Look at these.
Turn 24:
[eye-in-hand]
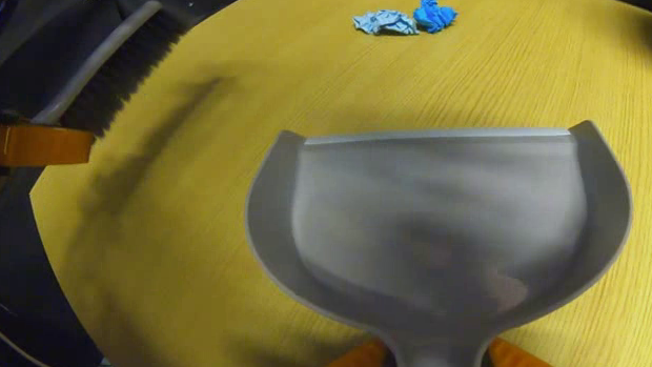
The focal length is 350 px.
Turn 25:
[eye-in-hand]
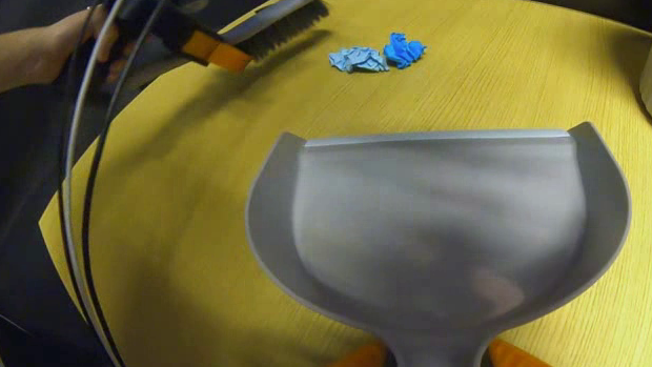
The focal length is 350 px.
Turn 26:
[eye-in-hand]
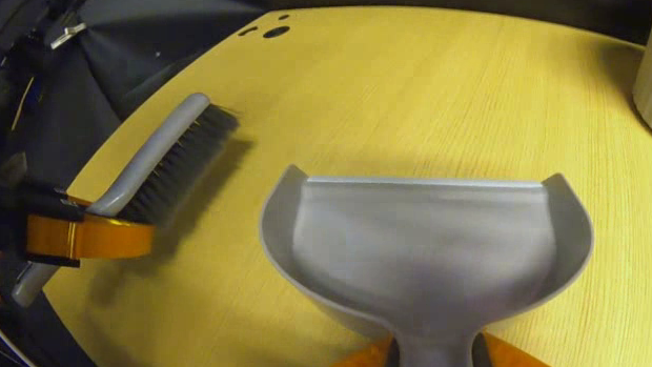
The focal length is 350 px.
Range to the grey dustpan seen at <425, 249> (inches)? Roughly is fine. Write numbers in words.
eight inches
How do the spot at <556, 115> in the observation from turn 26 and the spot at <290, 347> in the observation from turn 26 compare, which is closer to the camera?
the spot at <290, 347> in the observation from turn 26
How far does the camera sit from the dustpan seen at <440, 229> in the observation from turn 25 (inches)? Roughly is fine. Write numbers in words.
seven inches
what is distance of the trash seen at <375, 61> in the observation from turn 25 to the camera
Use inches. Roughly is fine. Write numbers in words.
fourteen inches
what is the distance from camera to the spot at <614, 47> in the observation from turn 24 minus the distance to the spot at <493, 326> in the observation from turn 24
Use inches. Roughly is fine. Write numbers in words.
four inches
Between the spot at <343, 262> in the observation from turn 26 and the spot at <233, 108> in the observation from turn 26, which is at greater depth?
the spot at <233, 108> in the observation from turn 26
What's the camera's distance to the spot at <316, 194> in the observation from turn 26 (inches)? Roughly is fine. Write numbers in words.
ten inches
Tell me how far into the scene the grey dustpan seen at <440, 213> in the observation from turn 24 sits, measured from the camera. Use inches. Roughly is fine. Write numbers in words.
seven inches
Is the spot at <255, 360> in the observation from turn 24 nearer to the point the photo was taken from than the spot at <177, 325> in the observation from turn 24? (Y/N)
Y
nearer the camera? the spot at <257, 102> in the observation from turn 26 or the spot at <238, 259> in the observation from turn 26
the spot at <238, 259> in the observation from turn 26
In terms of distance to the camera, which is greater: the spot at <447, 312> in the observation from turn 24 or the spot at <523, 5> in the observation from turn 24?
the spot at <523, 5> in the observation from turn 24
